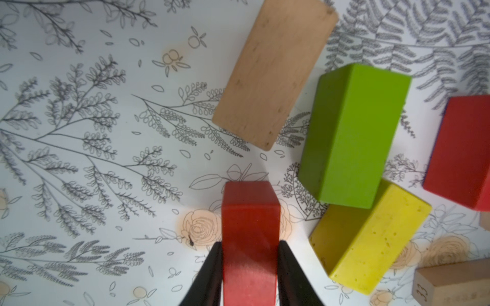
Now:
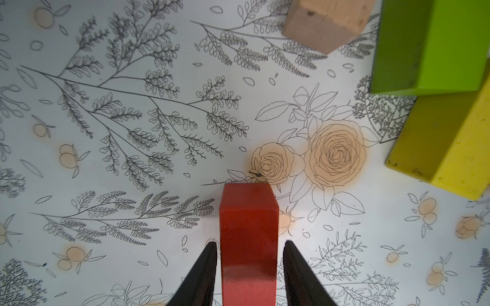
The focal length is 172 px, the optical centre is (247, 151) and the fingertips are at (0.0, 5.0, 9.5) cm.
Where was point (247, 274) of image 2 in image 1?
out of view
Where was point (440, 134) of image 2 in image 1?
[344, 234]
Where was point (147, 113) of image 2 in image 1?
[83, 169]
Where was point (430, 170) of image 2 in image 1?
[331, 265]
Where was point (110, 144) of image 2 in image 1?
[44, 192]
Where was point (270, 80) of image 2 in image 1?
[205, 155]
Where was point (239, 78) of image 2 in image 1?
[176, 150]
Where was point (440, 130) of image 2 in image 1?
[344, 230]
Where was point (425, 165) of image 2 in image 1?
[329, 258]
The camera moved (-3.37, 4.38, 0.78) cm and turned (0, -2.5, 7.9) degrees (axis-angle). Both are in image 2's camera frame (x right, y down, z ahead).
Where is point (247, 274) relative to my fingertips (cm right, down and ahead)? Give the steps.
Same point in image 1: out of view, so can't triangulate
Estimated depth ≈ 8.8 cm
Right of the camera ≈ 0.0 cm
Down from the camera ≈ 5.9 cm
From the fingertips = (right, down, depth) − fingertips = (0.0, 5.9, 8.8) − (0.0, 5.0, 9.5) = (0.0, 0.9, -0.7) cm
If I closed now, would that point be between the fingertips? yes
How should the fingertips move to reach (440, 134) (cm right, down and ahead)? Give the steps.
Same point in image 1: (344, 234)
Lens distortion: small
Corrected for the turn = (344, 234) rotated by (0, 2.5, -7.9) degrees = (365, 221)
Shift in y = 221 − 134 = 87 px
Pixels from centre = 221 − 151 = 70 px
Depth = (focal length × move down − pixels from centre × move ahead) / shift = (172 × 4.38 − 70 × 0.78) / 87 = (753.36 − 54.6) / 87 = 698.76 / 87 = 8.0 cm
Right of the camera = (x − centre x) × depth / focal length = (440 − 247) × 8.0 / 172 = 9.0 cm
Down from the camera = (y − centre y) × depth / focal length = (134 − 151) × 8.0 / 172 = -0.8 cm
From the fingertips = (right, down, depth) − fingertips = (9.0, -0.8, 8.0) − (0.0, 5.0, 9.5) = (9.0, -5.8, -1.5) cm
If I closed now, would that point be between the fingertips? no
